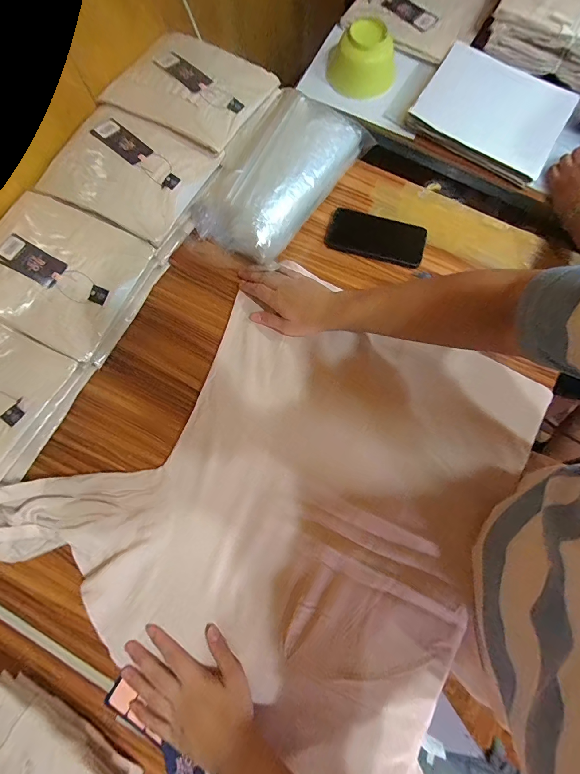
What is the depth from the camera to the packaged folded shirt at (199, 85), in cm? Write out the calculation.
Edges: (98, 101), (279, 82)
Real size across the view ≈ 32.4 cm
Apparent size = √((279 - 98)² + (101 - 82)²) = 182 px
Focal length ≈ 330 px
Depth = focal length · real size / apparent size = 330 · 32.4 / 182 = 58.7 cm
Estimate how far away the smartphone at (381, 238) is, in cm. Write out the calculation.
Edges: (327, 226), (423, 250)
Real size across the view ≈ 17.4 cm
Apparent size = √((423 - 327)² + (250 - 226)²) = 99 px
Depth = focal length · real size / apparent size = 330 · 17.4 / 99 = 58.0 cm
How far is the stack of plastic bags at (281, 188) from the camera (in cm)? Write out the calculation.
Edges: (333, 108), (218, 249)
Real size across the view ≈ 30.6 cm
Apparent size = √((333 - 218)² + (249 - 108)²) = 182 px
Depth = focal length · real size / apparent size = 330 · 30.6 / 182 = 55.5 cm
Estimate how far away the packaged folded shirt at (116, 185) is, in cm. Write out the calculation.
Edges: (66, 143), (191, 202)
Real size across the view ≈ 23.3 cm
Apparent size = √((191 - 66)² + (202 - 143)²) = 138 px
Depth = focal length · real size / apparent size = 330 · 23.3 / 138 = 55.7 cm
